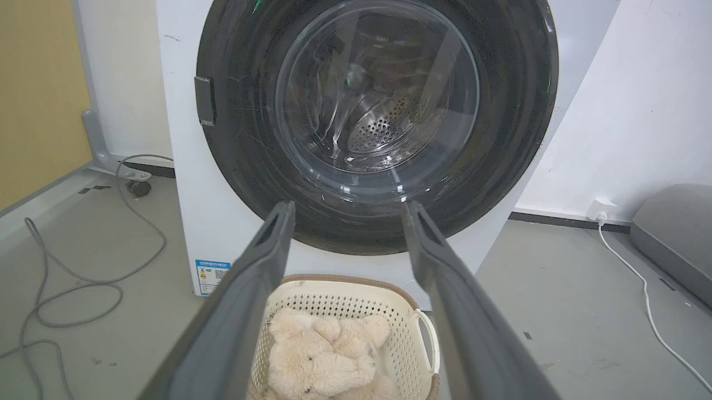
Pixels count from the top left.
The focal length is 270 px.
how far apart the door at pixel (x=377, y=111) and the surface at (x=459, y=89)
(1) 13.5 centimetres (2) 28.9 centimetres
1
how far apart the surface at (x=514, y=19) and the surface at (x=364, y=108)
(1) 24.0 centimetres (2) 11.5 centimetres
1
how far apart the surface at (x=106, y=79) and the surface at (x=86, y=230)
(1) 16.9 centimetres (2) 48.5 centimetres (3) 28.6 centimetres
2
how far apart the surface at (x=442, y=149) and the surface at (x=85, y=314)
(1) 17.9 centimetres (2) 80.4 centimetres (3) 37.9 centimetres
2
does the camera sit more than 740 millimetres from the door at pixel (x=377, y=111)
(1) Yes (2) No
2
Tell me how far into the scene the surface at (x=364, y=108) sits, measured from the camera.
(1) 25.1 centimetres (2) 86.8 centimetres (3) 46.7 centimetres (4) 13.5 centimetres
3
